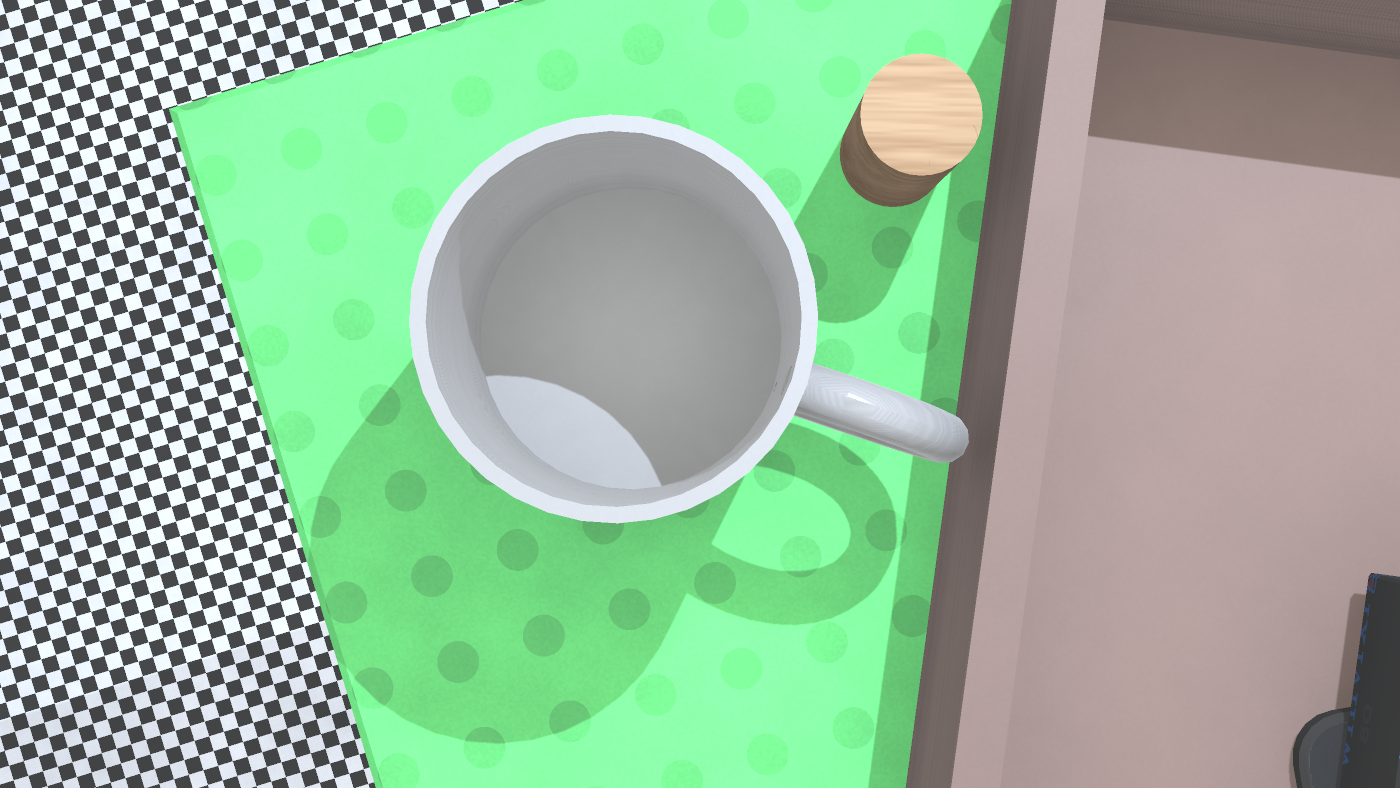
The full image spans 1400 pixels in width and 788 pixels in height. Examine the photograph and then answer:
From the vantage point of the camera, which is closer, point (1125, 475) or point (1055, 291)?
point (1055, 291)

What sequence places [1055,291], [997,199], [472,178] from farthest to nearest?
1. [997,199]
2. [1055,291]
3. [472,178]

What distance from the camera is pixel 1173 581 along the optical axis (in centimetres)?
49.3

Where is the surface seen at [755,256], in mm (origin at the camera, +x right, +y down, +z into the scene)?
(13, -31, 493)

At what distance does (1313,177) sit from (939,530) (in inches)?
4.64

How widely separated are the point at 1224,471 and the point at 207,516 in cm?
86.4

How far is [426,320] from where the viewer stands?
1.297 feet

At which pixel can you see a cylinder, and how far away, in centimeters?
[910, 129], 43.3 centimeters

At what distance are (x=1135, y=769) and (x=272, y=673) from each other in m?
0.840

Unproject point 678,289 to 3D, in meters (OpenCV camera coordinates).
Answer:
(-0.005, -0.024, 0.493)

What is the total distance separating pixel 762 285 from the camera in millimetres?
493

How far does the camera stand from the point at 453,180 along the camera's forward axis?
19.58 inches

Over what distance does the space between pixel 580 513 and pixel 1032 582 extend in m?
0.141

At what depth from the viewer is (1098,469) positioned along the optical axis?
49.3cm

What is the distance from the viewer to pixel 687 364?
493mm

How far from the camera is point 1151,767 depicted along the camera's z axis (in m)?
0.493

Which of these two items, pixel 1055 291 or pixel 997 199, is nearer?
pixel 1055 291

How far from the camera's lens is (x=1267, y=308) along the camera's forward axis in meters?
0.494
